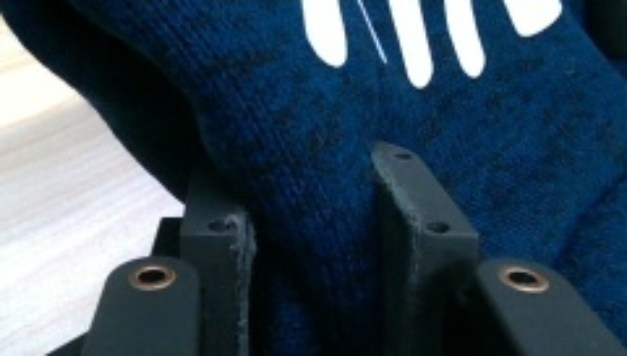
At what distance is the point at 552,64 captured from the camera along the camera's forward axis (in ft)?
0.51

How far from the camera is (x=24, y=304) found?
237 mm

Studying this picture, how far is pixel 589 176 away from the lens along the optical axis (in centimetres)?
15.4

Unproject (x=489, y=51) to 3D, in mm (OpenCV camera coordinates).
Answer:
(42, -31, 140)

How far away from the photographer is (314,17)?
8.9 centimetres

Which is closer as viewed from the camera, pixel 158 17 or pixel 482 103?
pixel 158 17

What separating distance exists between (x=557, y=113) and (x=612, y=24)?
0.06 meters

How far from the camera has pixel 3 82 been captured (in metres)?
0.29

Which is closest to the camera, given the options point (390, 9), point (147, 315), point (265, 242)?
point (147, 315)

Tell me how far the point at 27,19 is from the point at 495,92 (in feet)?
0.34

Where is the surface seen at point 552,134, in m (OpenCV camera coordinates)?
(0.060, -0.011, 0.149)

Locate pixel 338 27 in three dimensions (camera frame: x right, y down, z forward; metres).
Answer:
(0.004, -0.025, 0.093)

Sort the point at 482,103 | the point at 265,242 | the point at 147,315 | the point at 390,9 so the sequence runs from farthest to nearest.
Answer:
the point at 482,103, the point at 390,9, the point at 265,242, the point at 147,315

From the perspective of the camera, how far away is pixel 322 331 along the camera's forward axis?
0.284 feet

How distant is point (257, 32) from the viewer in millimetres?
81

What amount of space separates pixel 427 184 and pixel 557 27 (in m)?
0.10

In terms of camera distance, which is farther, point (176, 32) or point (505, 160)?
point (505, 160)

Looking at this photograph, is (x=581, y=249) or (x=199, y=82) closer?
(x=199, y=82)

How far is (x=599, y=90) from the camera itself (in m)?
0.17

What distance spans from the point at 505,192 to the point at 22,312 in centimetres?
20.4

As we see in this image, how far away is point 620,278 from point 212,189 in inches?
4.00

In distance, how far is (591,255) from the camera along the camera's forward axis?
143mm

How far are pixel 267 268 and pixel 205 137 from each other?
0.02m
